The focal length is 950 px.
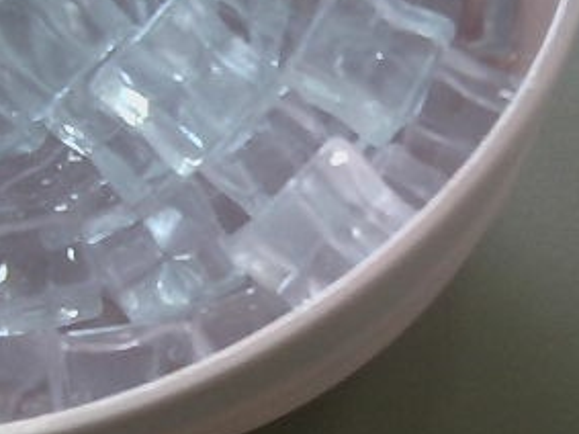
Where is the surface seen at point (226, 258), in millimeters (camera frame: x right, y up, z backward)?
(-11, -7, -168)

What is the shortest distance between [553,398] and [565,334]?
16mm

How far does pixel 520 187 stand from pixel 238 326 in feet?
0.370

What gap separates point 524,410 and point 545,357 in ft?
0.047

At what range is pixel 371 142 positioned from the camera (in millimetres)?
170

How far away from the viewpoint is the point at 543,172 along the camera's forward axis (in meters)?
0.244

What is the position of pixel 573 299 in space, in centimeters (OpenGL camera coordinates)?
(6.9, -2.0, -22.5)

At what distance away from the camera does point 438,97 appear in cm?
17.1

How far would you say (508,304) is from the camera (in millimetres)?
228

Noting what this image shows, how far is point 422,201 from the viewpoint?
6.29 inches

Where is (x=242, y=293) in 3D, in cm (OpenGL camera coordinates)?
(-0.8, -1.3, -16.1)

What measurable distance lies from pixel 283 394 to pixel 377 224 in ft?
0.104

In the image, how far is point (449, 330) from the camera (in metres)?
0.228

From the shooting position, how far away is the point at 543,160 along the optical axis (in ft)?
0.807

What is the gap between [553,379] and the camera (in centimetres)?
21.6

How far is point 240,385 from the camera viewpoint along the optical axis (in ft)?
0.441
